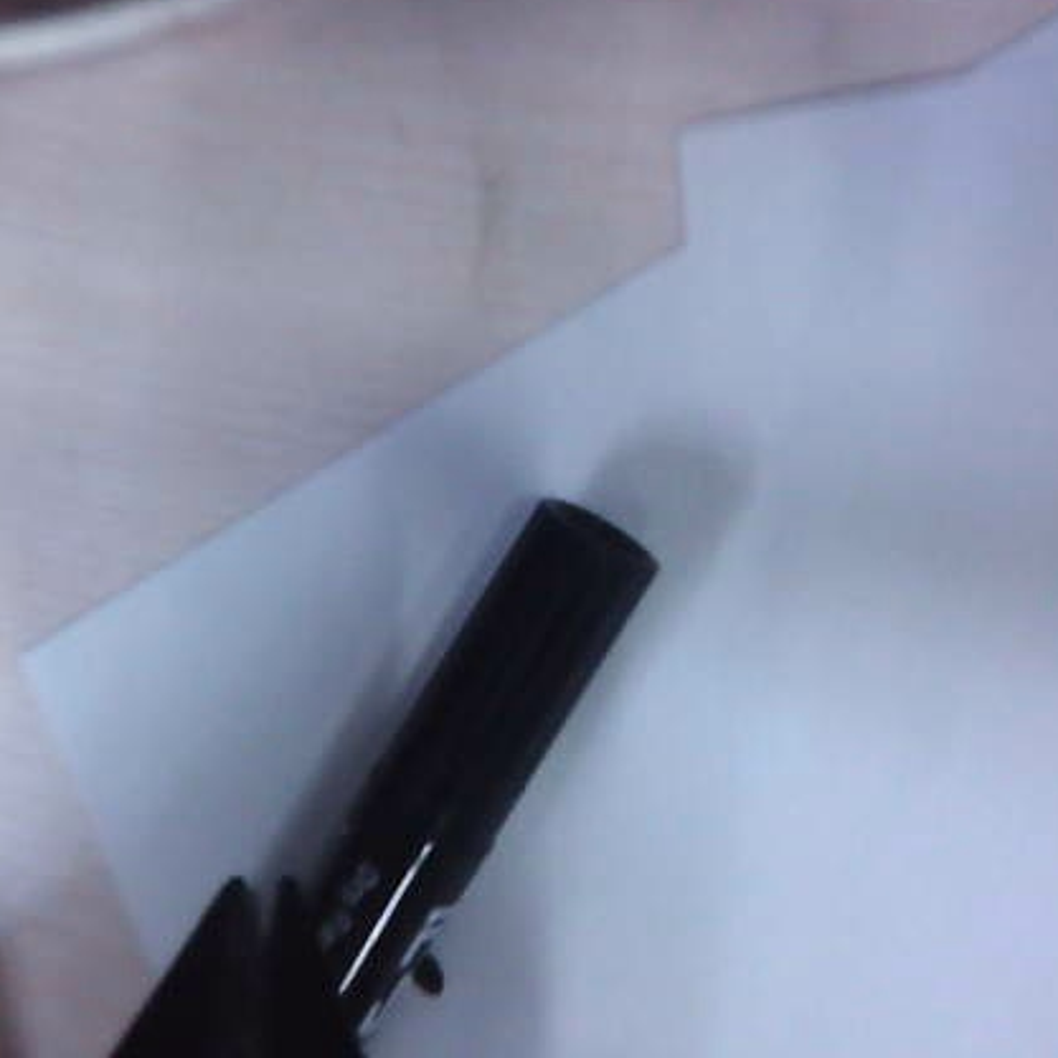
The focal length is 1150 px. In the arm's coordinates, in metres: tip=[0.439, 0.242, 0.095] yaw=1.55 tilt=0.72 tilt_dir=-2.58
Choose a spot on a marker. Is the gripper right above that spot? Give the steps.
Marker: at (496, 719)
Spot straight below the gripper: (442, 794)
Error right in the image: about 0.006 m
Error up in the image: about 0.008 m
Image right, in the arm's axes = (cos(yaw), sin(yaw)) = (cos(1.55), sin(1.55)) = (0.021, 1.000)
Image up, in the arm's axes = (-sin(yaw), cos(yaw)) = (-1.000, 0.021)
Move = error right * image right + error up * image up = 0.006 * (0.021, 1.000) + 0.008 * (-1.000, 0.021) = (-0.008, 0.006) m
Goal = tip + move = (0.439, 0.242) + (-0.008, 0.006) = (0.431, 0.248) m
Distance to move = sqrt((-0.008)^2 + 0.006^2) = 0.010 m
Lined up (within 0.02 m)? 0.010 < 0.02, so yes
